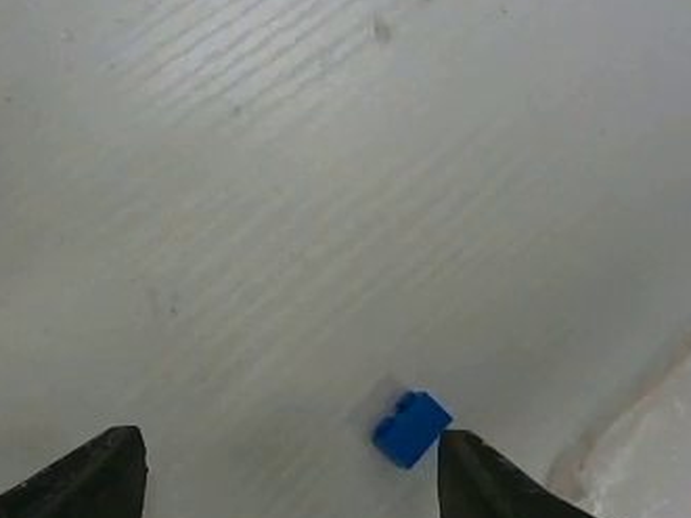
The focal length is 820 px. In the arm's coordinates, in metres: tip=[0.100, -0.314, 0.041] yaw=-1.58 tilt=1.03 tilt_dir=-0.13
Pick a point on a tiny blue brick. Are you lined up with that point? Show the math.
Tiny blue brick: at (405, 435)
Where the gripper would land if lowered vertically: (275, 451)
Error right in the image ≈ 0.029 m
Error up in the image ≈ 0.004 m
Image right, in the arm's axes = (cos(yaw), sin(yaw)) = (cos(-1.58), sin(-1.58)) = (-0.009, -1.000)
Image up, in the arm's axes = (-sin(yaw), cos(yaw)) = (1.000, -0.009)
Move = error right * image right + error up * image up = 0.029 * (-0.009, -1.000) + 0.004 * (1.000, -0.009) = (0.004, -0.029) m
Goal = tip + move = (0.100, -0.314) + (0.004, -0.029) = (0.104, -0.343) m
Length of the move = sqrt(0.004^2 + (-0.029)^2) = 0.029 m
Lined up (within 0.02 m)? 0.029 >= 0.02, so no
